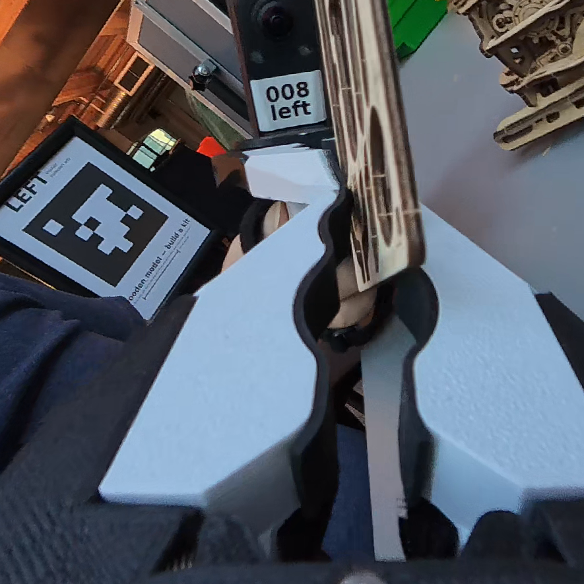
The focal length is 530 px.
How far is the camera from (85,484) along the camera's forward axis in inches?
2.86

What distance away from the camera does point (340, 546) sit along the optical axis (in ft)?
0.73

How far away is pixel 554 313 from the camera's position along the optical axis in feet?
0.28

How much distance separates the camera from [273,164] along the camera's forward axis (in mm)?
191

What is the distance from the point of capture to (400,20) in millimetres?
772

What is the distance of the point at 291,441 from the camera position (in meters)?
0.07

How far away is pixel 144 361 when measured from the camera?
0.09 metres

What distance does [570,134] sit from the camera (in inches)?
9.25

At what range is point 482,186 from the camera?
0.942 feet
